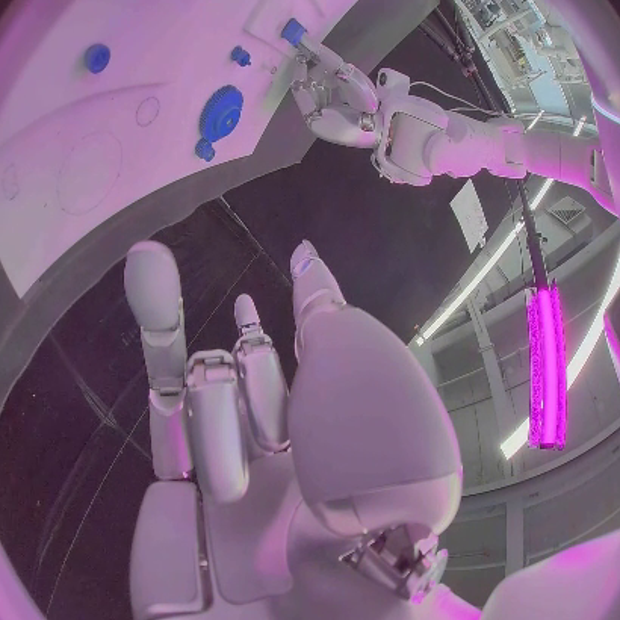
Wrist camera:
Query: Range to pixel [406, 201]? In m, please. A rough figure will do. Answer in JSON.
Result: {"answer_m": 0.99}
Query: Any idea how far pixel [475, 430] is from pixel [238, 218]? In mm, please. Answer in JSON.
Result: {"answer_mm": 3293}
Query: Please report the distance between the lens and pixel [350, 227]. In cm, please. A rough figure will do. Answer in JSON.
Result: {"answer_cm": 104}
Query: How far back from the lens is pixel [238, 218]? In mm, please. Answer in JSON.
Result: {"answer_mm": 1014}
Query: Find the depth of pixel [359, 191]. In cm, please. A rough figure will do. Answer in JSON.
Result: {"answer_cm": 98}
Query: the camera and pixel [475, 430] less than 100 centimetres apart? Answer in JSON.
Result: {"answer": false}
